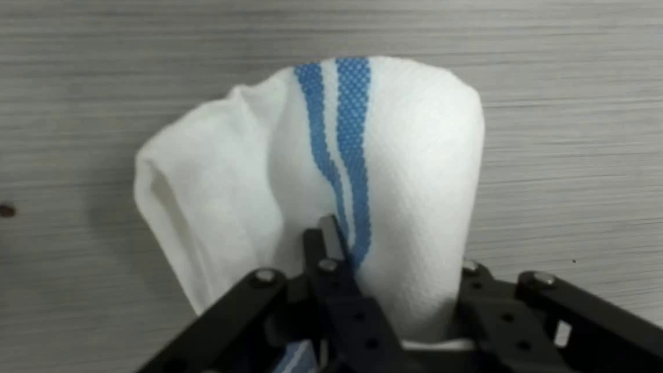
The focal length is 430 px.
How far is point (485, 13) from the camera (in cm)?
15.7
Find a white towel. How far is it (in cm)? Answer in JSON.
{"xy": [347, 139], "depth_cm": 12.3}
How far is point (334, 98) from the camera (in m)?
0.124
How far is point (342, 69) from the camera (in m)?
0.123
